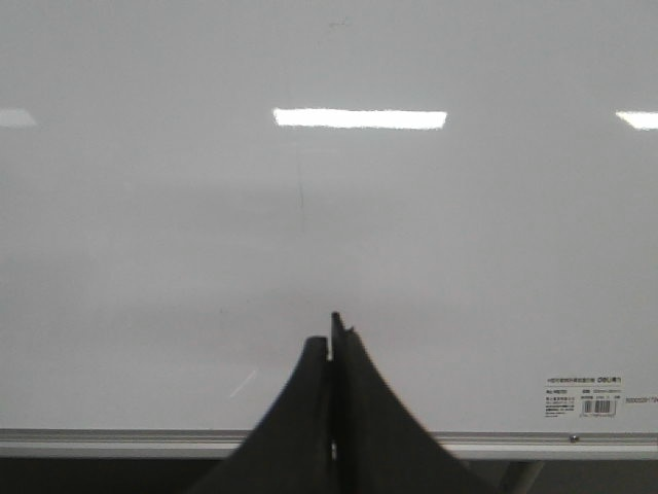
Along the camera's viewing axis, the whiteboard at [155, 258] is 12 inches out.
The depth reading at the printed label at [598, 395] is 13 inches.
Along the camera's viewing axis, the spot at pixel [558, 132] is 12 inches out.
